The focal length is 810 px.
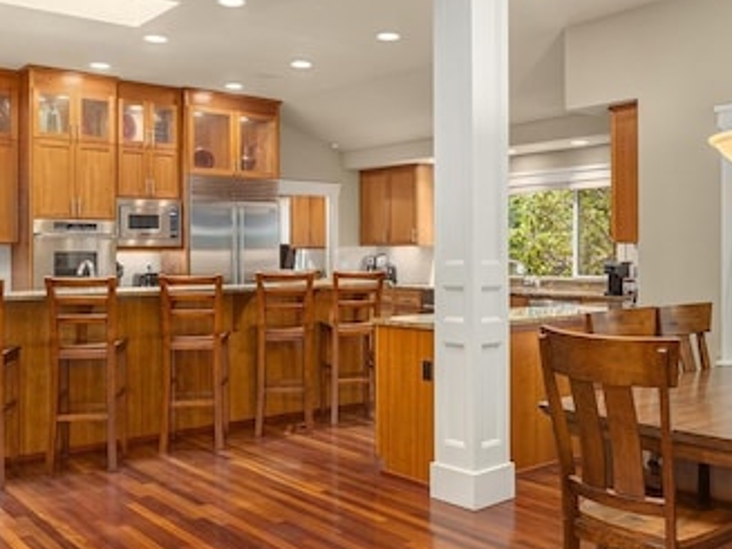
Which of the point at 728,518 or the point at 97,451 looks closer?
the point at 728,518

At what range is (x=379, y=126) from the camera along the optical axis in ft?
28.1

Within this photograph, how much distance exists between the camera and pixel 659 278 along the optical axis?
4.98m

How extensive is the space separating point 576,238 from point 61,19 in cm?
505

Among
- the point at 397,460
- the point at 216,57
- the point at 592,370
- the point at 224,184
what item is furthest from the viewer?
the point at 224,184

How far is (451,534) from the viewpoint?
3557mm

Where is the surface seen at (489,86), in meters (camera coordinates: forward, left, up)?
(3.90, -0.60, 0.92)

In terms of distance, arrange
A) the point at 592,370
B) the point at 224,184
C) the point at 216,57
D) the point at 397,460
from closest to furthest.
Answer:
the point at 592,370, the point at 397,460, the point at 216,57, the point at 224,184

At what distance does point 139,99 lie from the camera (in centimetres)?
760

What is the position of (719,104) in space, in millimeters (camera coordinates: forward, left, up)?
(4613, -2056, 990)

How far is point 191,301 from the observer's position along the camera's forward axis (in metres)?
5.15

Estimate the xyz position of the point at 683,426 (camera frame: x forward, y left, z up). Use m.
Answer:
(2.44, -0.96, -0.46)

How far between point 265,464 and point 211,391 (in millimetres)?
962

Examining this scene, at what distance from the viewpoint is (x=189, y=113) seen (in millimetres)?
7829

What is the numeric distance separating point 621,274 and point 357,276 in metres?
2.23

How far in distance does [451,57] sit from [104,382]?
2.91m

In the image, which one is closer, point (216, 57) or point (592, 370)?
point (592, 370)

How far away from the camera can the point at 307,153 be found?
9329 millimetres

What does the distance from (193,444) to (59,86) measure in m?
3.59

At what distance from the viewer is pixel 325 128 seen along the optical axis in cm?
901

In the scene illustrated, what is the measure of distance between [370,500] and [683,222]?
2.50m

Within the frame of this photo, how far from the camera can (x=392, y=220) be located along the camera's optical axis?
9.29 m
